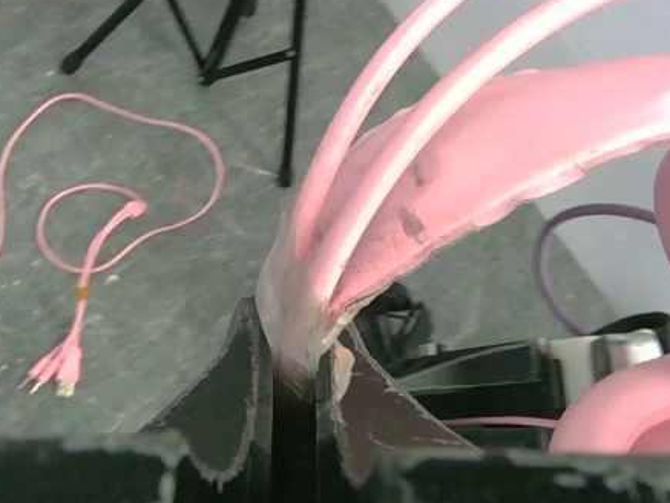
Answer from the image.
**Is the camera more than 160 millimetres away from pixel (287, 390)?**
No.

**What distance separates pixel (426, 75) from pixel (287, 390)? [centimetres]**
93.1

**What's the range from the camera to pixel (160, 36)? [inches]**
30.9

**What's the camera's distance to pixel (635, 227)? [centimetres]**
87.9

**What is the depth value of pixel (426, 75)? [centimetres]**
98.1

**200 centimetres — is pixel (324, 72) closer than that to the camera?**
Yes.

